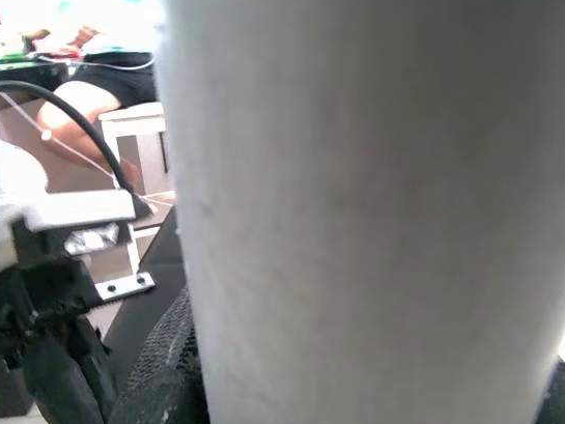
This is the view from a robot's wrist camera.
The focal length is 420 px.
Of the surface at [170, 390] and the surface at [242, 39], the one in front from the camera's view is the surface at [242, 39].
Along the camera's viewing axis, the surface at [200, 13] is 4 centimeters out.
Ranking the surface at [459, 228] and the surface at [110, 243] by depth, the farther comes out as the surface at [110, 243].
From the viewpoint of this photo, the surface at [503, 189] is 4 centimeters away.
